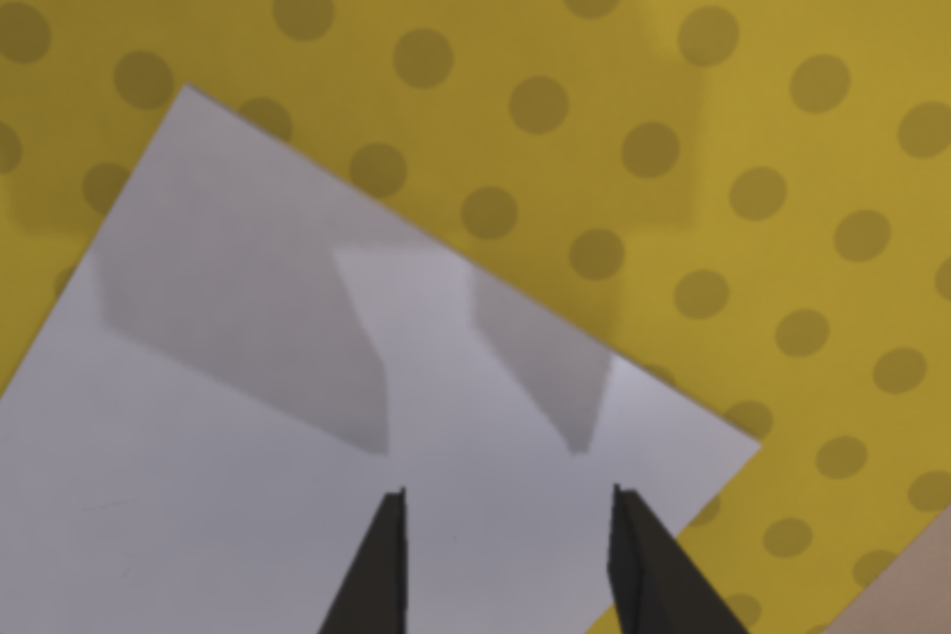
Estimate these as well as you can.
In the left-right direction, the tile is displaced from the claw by 1.4 in to the left.
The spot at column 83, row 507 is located 2.9 in from the end effector's fingertips.
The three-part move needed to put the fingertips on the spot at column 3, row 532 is 3.4 in to the left, 0.7 in down and 0.7 in forward.
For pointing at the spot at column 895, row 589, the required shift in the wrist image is down.
